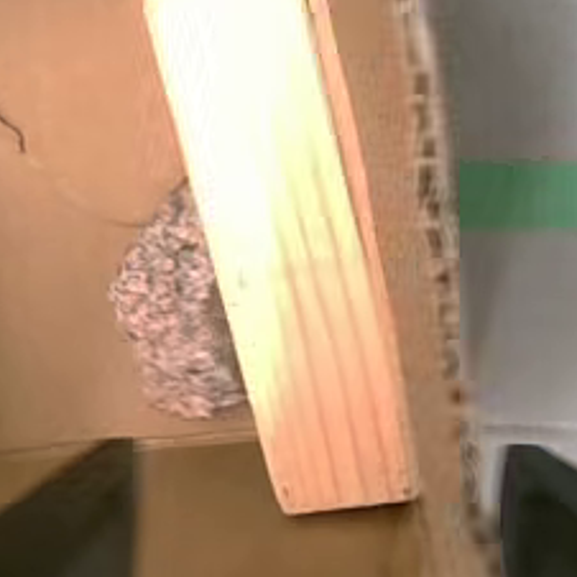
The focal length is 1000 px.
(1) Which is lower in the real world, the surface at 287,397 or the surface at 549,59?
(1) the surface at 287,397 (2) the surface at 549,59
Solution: 2
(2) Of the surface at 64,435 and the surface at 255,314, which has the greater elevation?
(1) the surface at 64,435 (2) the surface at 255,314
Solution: 2
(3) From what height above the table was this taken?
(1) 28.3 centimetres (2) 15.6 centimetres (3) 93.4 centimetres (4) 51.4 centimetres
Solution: 1
